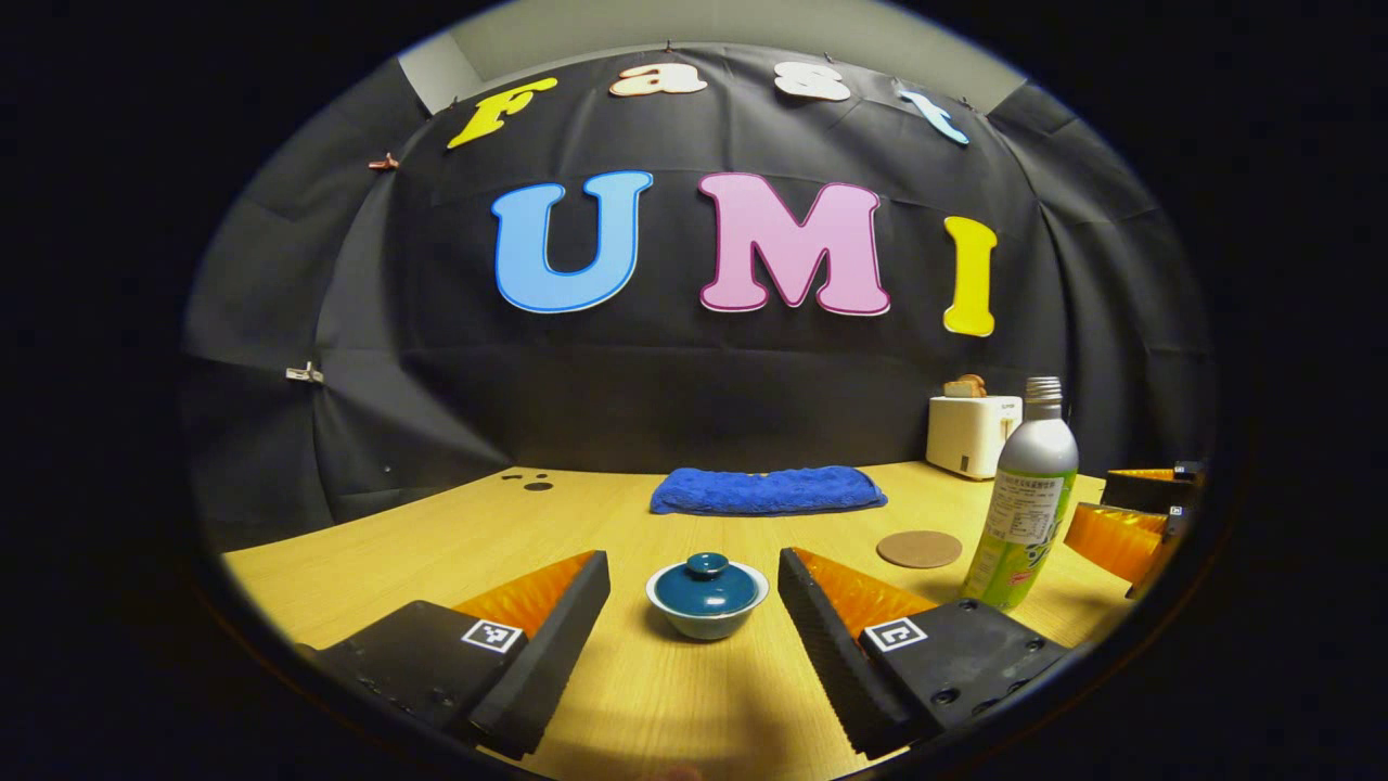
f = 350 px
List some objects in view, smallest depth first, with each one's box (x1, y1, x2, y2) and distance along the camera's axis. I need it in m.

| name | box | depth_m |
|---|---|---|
| teal lidded bowl | [646, 552, 770, 640] | 0.175 |
| brown round coaster | [876, 530, 962, 568] | 0.286 |
| blue towel | [651, 466, 887, 516] | 0.519 |
| white toaster | [926, 396, 1023, 479] | 0.521 |
| blue letter U | [491, 170, 653, 313] | 0.572 |
| pink letter M | [699, 172, 890, 316] | 0.582 |
| yellow letter I | [943, 216, 997, 337] | 0.600 |

